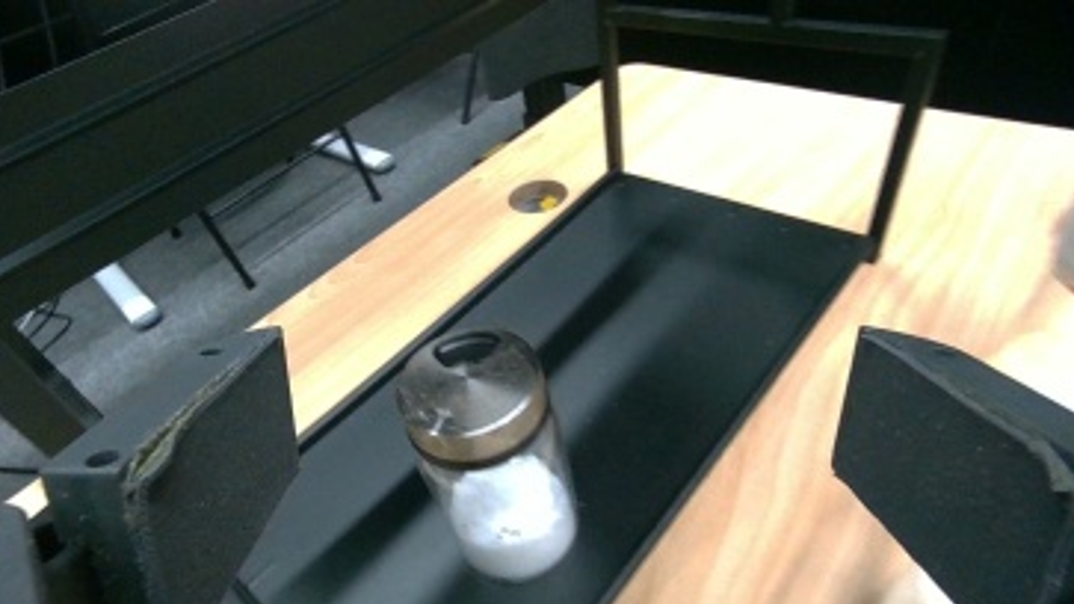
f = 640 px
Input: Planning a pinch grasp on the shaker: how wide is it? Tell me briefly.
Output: 50mm
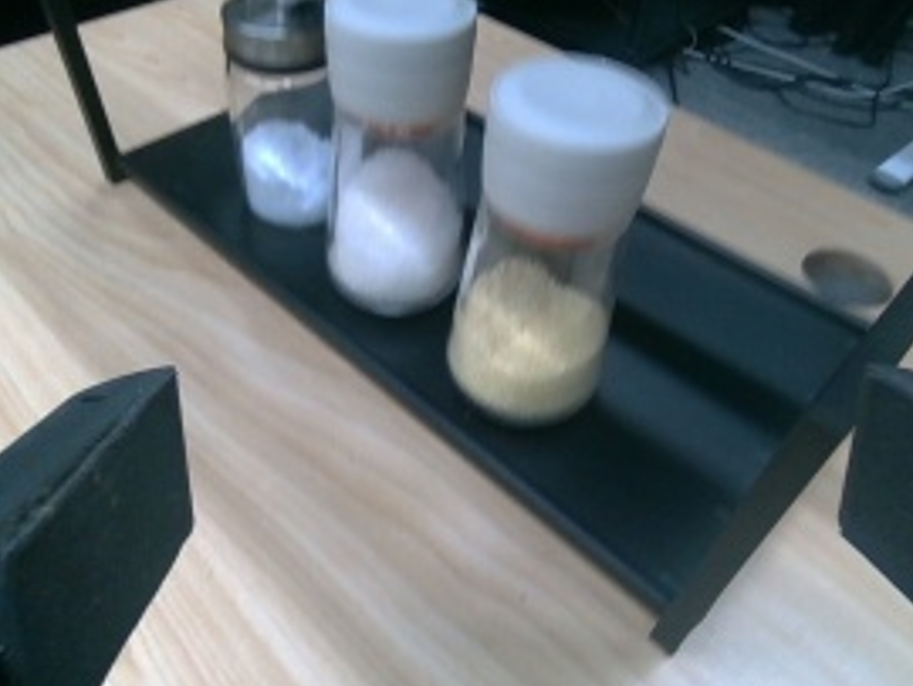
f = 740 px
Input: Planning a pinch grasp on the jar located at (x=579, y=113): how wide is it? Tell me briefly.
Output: 47mm
